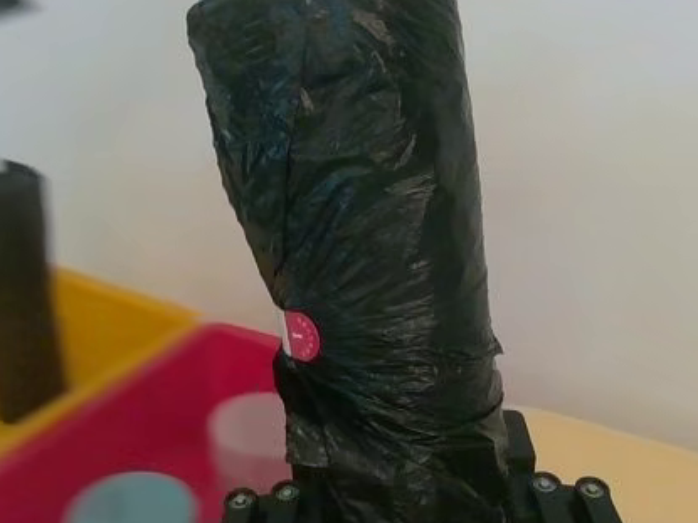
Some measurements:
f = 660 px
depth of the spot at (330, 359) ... 13 centimetres
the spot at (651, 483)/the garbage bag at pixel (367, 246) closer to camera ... The garbage bag at pixel (367, 246)
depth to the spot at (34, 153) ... 59 centimetres
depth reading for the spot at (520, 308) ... 45 centimetres
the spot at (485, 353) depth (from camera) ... 13 centimetres
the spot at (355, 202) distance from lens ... 12 centimetres
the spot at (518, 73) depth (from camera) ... 39 centimetres
